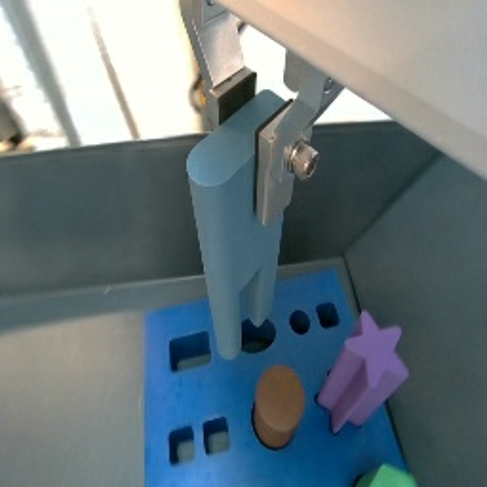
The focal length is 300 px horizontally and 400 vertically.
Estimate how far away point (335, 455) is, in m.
0.269
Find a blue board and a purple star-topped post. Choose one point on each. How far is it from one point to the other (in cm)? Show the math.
Blue board: pixel (198, 404), depth ≈ 29.1 cm
Purple star-topped post: pixel (368, 370), depth ≈ 20.3 cm
Gap in the image plane ≈ 13.9 cm
Depth gap = 29.1 - 20.3 = 8.8 cm
Total distance = sqrt(gap in the image plane^2 + depth gap^2) = sqrt(13.9^2 + 8.8^2) = 16.5 cm
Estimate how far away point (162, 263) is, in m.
0.402
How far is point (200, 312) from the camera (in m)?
0.337
